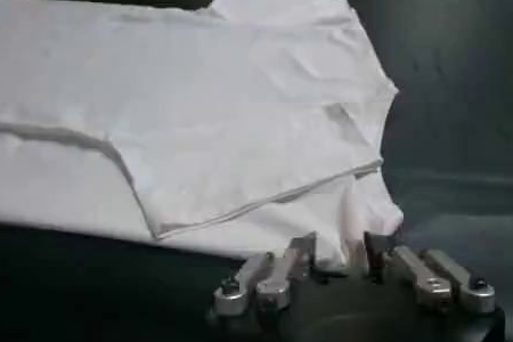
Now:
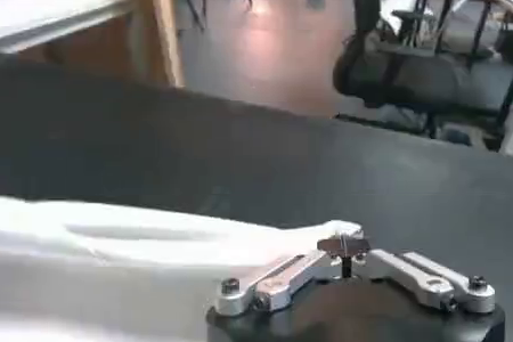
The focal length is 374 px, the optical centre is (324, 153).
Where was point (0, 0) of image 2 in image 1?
out of view
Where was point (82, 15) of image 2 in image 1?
out of view
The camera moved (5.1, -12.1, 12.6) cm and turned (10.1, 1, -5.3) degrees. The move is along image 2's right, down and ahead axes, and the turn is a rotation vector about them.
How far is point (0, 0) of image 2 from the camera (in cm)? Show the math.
Same point in image 1: out of view, so can't triangulate
Estimated depth ≈ 88.5 cm
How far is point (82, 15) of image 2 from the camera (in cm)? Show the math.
Same point in image 1: out of view, so can't triangulate
Estimated depth ≈ 92.4 cm
